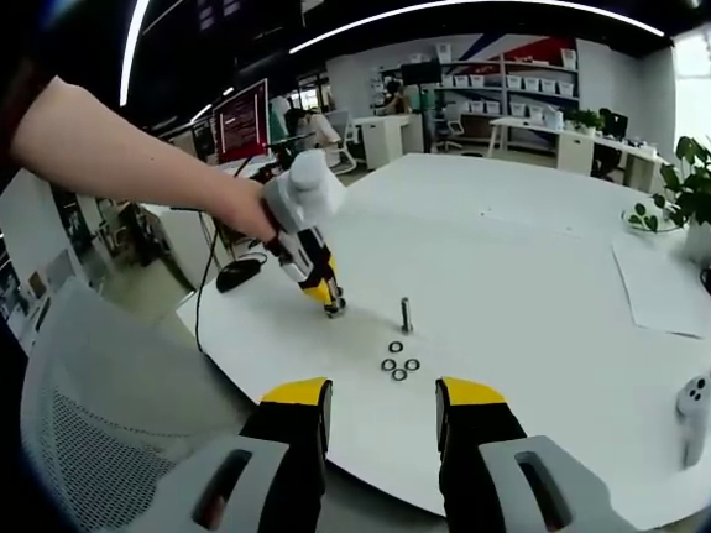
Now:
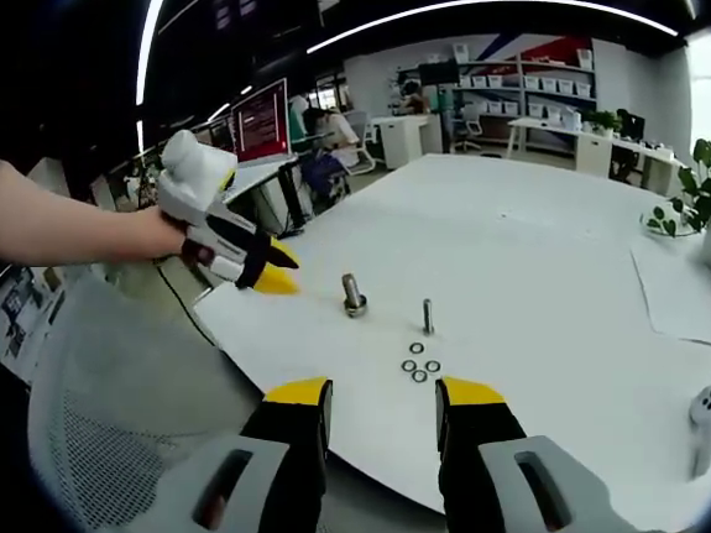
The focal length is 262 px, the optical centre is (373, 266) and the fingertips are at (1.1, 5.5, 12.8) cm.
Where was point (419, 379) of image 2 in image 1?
[399, 378]
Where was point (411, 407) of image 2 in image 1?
[394, 406]
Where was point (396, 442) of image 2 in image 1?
[380, 441]
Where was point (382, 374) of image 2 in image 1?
[361, 372]
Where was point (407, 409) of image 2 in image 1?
[390, 408]
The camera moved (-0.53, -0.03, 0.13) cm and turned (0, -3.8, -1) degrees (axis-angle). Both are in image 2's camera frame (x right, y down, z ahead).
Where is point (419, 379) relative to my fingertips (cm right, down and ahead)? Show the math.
Match in image 1: (399, 378)
Lens distortion: small
Without the rotation = (399, 378) rotated by (0, 3.8, 1) degrees = (415, 380)
Parallax in x = 415 − 419 = -4 px, too small to triangulate
Depth ≈ 28.4 cm
Right of the camera ≈ 5.4 cm
Down from the camera ≈ 13.3 cm
From the fingertips = (right, down, depth) − fingertips = (5.4, 13.3, 28.4) − (1.1, 5.5, 12.8) = (4.3, 7.8, 15.6) cm
Between the fingers? no
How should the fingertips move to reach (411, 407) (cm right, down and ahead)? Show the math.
Match in image 1: (394, 406)
Lens distortion: too large to triangulate
Depth ≈ 25.7 cm
Right of the camera ≈ 4.1 cm
Down from the camera ≈ 15.6 cm
From the fingertips = (right, down, depth) − fingertips = (4.1, 15.6, 25.7) − (1.1, 5.5, 12.8) = (3.0, 10.1, 12.9) cm
Between the fingers? no
